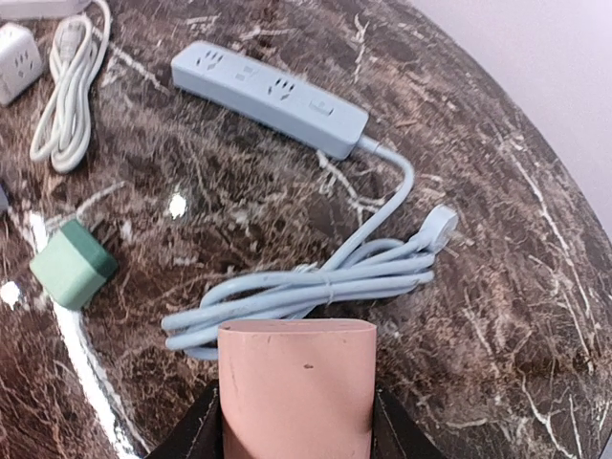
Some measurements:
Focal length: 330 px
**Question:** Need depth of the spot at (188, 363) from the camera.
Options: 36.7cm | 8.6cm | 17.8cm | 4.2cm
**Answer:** 17.8cm

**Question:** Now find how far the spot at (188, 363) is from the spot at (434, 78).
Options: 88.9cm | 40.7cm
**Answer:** 40.7cm

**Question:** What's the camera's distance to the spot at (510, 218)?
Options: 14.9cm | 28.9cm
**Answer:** 28.9cm

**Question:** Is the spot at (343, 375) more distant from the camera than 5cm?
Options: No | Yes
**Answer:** Yes

